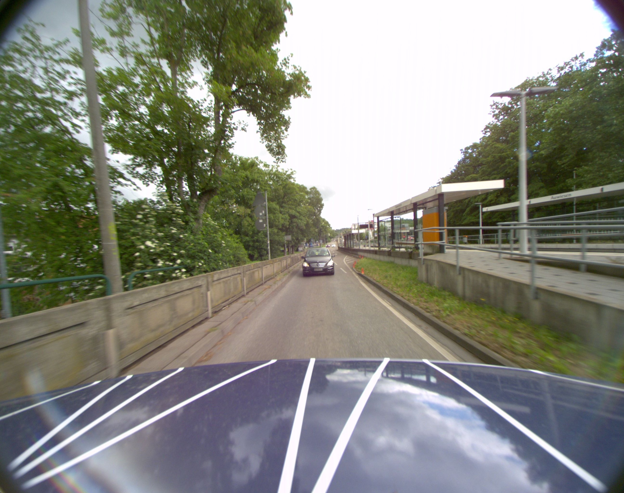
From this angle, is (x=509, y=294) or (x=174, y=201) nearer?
(x=509, y=294)

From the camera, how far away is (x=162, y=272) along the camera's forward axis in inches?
303

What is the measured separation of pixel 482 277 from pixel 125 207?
11.9 meters

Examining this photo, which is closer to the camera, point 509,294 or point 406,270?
point 509,294

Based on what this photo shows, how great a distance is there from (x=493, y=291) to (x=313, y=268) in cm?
831

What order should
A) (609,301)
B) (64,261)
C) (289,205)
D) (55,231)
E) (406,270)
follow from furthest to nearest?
(289,205) > (406,270) > (64,261) > (55,231) > (609,301)

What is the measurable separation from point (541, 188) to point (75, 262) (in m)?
42.7

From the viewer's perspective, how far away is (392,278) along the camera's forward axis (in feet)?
31.3

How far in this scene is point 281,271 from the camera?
41.4ft

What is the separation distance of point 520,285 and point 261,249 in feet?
72.3

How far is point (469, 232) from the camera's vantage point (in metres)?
44.2

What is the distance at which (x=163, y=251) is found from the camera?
8.43m

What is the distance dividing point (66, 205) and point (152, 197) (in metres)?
2.21

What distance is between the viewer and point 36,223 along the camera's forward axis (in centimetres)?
686

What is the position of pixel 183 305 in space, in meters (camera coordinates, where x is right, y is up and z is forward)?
(-2.22, -0.97, 3.75)

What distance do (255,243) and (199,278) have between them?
1480cm

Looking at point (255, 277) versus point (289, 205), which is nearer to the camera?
point (255, 277)

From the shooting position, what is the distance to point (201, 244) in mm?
8422

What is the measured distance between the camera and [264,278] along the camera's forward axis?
9.00m

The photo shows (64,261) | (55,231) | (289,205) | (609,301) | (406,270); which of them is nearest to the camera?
(609,301)

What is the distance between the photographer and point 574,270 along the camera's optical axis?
4.45 meters

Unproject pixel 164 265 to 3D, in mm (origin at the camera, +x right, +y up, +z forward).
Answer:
(-5400, -585, 7975)

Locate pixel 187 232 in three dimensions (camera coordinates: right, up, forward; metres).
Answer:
(-5.16, 0.66, 8.99)
